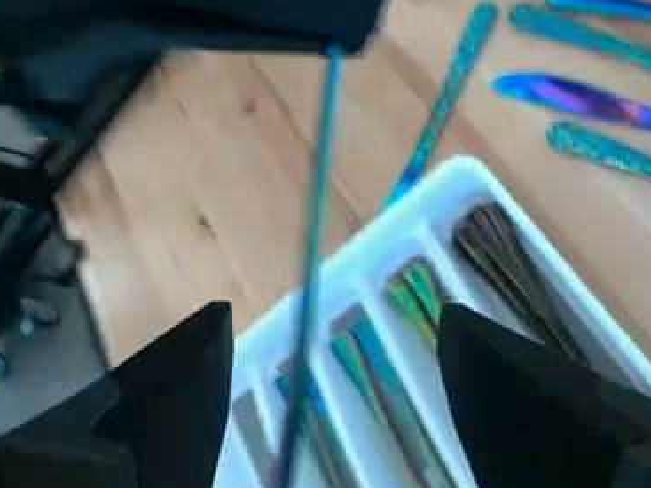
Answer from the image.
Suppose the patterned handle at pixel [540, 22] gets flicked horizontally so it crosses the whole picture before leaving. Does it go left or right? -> left
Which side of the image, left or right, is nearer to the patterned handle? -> right
